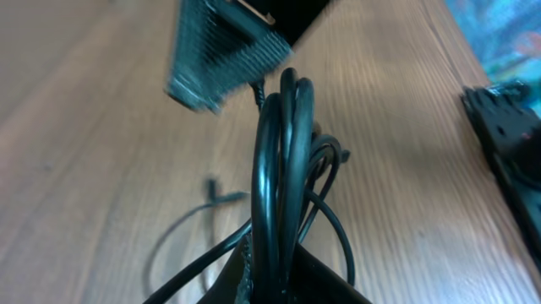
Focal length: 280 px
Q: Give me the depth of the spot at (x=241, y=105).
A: 0.444 meters
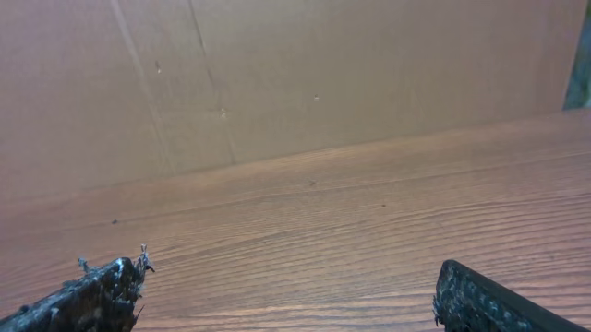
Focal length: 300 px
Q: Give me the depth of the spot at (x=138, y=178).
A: 0.684 meters
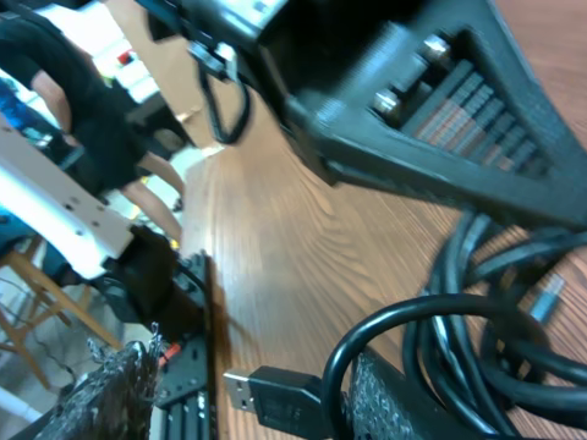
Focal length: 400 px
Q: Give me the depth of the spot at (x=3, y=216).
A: 1.452 meters
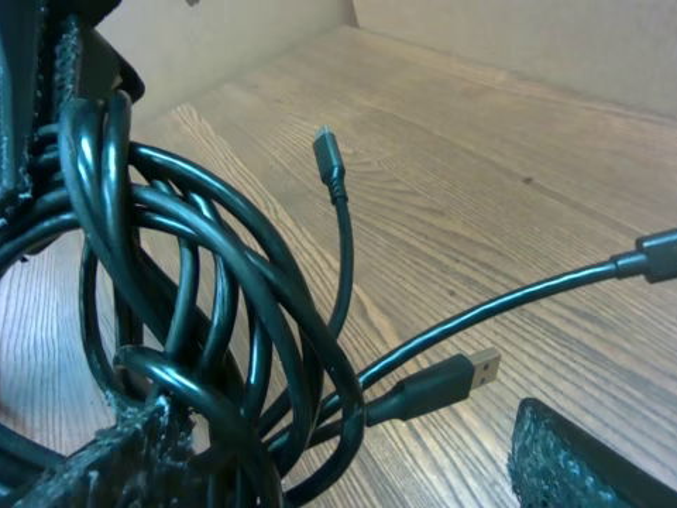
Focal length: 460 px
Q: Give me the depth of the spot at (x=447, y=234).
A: 0.437 meters
